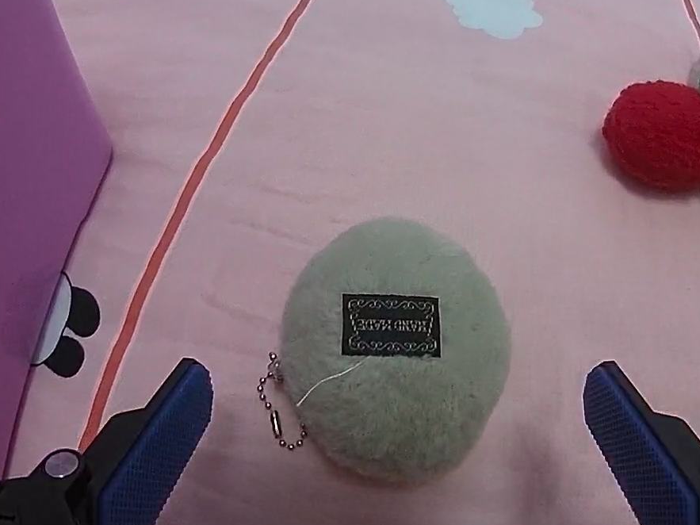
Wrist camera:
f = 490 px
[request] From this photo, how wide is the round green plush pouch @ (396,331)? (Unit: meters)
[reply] It measures about 0.062 m.
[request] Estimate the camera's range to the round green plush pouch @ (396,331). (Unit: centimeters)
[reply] It's 11.8 cm away.
